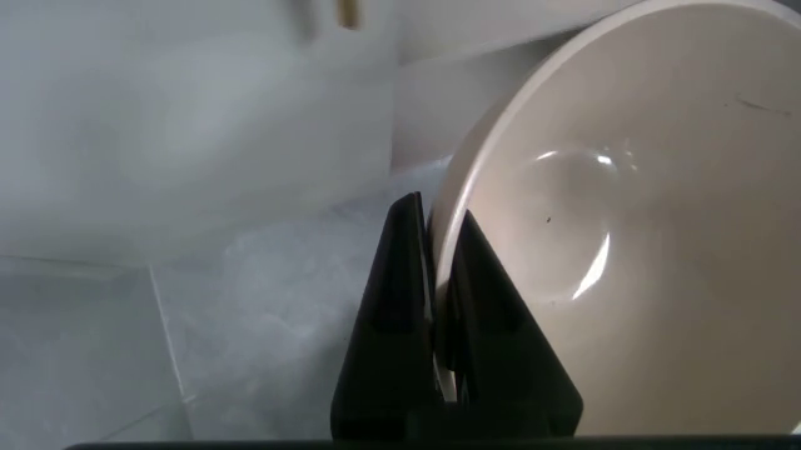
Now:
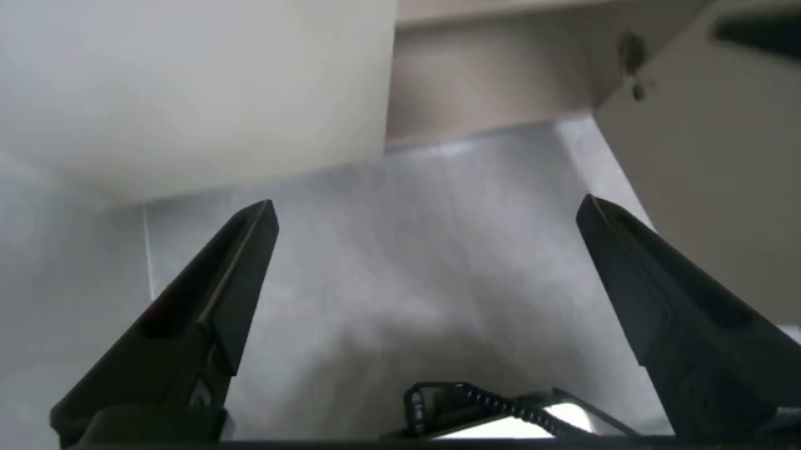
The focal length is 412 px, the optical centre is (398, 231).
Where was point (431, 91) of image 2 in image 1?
[427, 107]
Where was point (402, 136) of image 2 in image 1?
[404, 158]
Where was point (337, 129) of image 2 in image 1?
[340, 171]
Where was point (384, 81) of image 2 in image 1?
[385, 127]
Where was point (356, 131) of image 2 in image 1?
[359, 170]
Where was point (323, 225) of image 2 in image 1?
[335, 253]
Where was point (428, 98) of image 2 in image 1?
[426, 114]
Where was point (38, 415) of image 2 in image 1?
out of view
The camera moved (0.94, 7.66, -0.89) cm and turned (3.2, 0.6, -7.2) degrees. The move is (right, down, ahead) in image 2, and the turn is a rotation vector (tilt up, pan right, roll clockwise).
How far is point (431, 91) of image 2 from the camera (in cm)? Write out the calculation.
Match in image 1: (427, 107)
Lens distortion: small
Without the rotation = (427, 107) rotated by (-3.2, -0.6, 7.2) degrees = (436, 136)
Parallax in y = 136 - 91 = 45 px
Pixels from centre = 136 - 231 = -95 px
Depth = (focal length * move down - pixels from centre * move ahead) / parallax = (412 * 7.66 - (-95) * (-0.89)) / 45 = (3155.92 - 84.55) / 45 = 3071.37 / 45 = 68.3 cm
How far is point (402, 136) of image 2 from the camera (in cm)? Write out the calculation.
Match in image 1: (404, 158)
Lens distortion: small
Without the rotation = (404, 158) rotated by (-3.2, -0.6, 7.2) degrees = (407, 183)
Parallax in y = 183 - 136 = 47 px
Pixels from centre = 183 - 231 = -48 px
Depth = (focal length * move down - pixels from centre * move ahead) / parallax = (412 * 7.66 - (-48) * (-0.89)) / 47 = (3155.92 - 42.72) / 47 = 3113.2 / 47 = 66.2 cm
